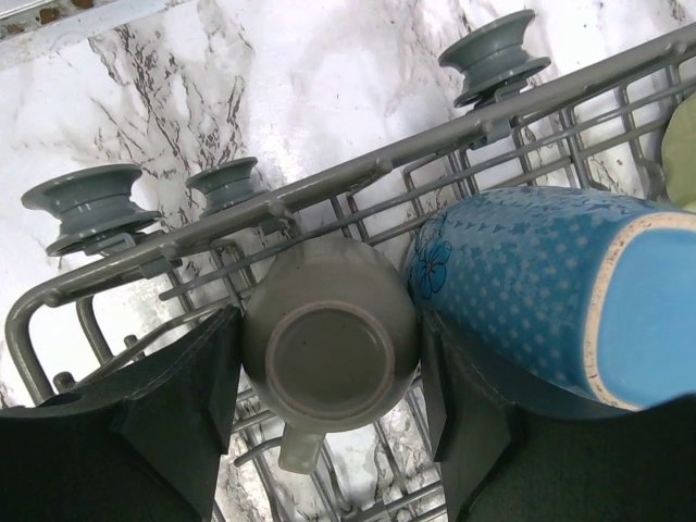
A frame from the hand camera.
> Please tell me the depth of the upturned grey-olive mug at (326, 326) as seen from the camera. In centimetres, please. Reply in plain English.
12.3 cm or so.
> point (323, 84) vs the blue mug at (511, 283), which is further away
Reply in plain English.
It would be point (323, 84).
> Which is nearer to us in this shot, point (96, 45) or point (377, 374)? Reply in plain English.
Point (377, 374) sits closer.
